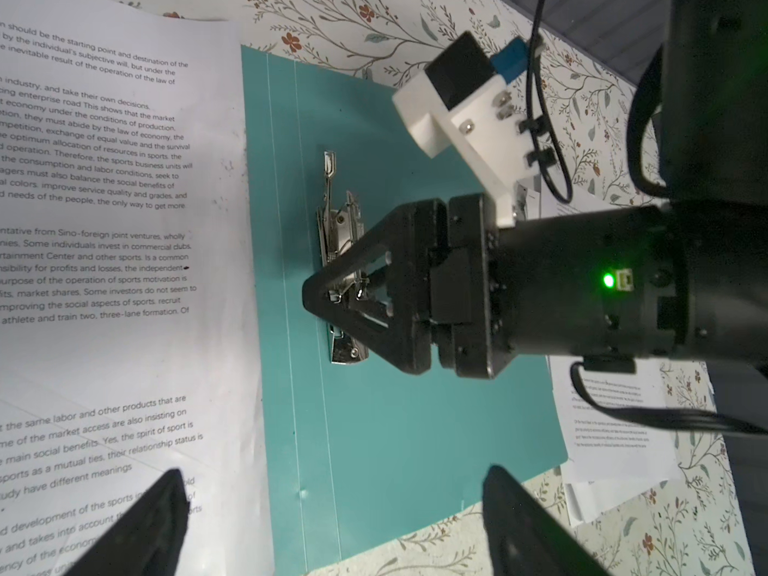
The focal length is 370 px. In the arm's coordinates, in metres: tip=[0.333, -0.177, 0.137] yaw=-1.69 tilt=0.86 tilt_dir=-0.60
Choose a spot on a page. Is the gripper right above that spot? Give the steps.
Page: pixel (36, 350)
Spot straight below the gripper: (221, 438)
Error right in the picture ≈ -0.085 m
Error up in the picture ≈ 0.040 m
Picture right, in the arm's axes = (cos(yaw), sin(yaw)) = (cos(-1.69), sin(-1.69)) = (-0.119, -0.993)
Picture up, in the arm's axes = (-sin(yaw), cos(yaw)) = (0.993, -0.119)
Move = error right × picture right + error up × picture up = -0.085 × (-0.119, -0.993) + 0.040 × (0.993, -0.119) = (0.050, 0.080) m
New position = tip + move = (0.333, -0.177) + (0.050, 0.080) = (0.383, -0.097) m
Length of the move = √(0.050² + 0.080²) = 0.094 m
Lined up (within 0.02 m)? 0.094 ≥ 0.02, so no
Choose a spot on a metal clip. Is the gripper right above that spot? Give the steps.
Metal clip: pixel (341, 227)
Spot straight below the gripper: (221, 438)
Error right in the picture ≈ 0.067 m
Error up in the picture ≈ 0.121 m
Picture right, in the arm's axes = (cos(yaw), sin(yaw)) = (cos(-1.69), sin(-1.69)) = (-0.119, -0.993)
Picture up, in the arm's axes = (-sin(yaw), cos(yaw)) = (0.993, -0.119)
Move = error right × picture right + error up × picture up = 0.067 × (-0.119, -0.993) + 0.121 × (0.993, -0.119) = (0.112, -0.081) m
New position = tip + move = (0.333, -0.177) + (0.112, -0.081) = (0.445, -0.258) m
Length of the move = √(0.112² + (-0.081)²) = 0.138 m
Lined up (within 0.02 m)? 0.138 ≥ 0.02, so no
